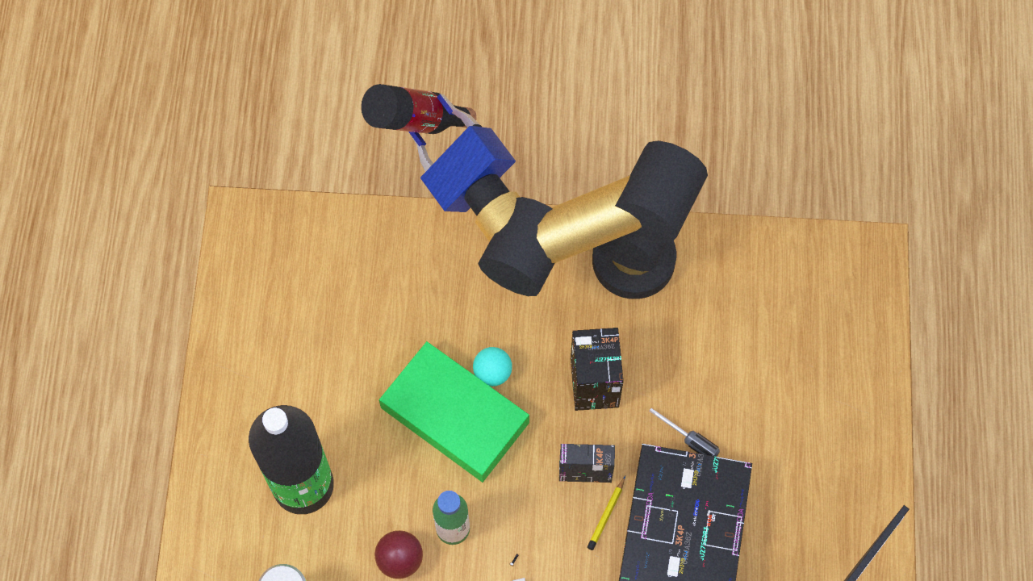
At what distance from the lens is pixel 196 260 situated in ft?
11.000

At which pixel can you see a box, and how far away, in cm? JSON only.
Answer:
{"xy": [587, 462], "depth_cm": 241.9}

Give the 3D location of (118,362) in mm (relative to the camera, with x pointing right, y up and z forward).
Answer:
(-742, -134, 3277)

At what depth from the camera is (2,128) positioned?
3.456 metres

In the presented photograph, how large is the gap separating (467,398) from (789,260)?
532 millimetres

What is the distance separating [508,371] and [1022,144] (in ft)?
4.632

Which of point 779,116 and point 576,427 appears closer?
point 576,427

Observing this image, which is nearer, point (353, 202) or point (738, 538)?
point (738, 538)

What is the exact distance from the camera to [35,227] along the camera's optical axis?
337.9 cm

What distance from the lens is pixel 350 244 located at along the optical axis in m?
2.640

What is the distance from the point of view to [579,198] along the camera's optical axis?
2387 millimetres

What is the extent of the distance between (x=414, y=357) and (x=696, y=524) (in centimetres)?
46.6

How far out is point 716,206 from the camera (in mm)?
3390

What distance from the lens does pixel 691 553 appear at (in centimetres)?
240.7

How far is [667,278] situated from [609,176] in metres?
0.855

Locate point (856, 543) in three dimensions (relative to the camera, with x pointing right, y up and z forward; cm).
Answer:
(47.8, -35.5, 247.2)

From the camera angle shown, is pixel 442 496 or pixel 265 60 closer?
pixel 442 496

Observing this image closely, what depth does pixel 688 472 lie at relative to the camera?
8.035ft
